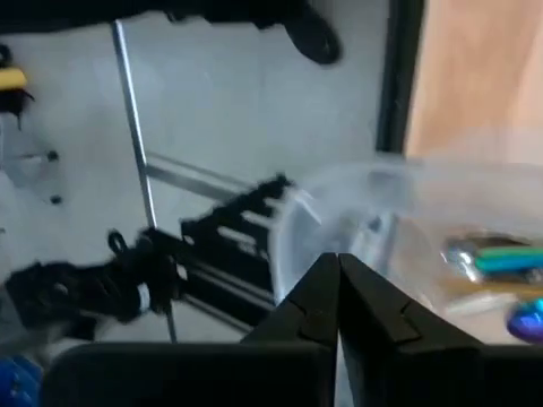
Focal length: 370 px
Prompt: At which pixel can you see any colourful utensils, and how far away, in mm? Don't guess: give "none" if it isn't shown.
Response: <540, 266>, 196 mm

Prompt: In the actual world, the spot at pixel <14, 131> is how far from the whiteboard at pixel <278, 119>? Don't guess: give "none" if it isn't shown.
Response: none

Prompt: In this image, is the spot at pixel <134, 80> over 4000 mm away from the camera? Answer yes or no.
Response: No

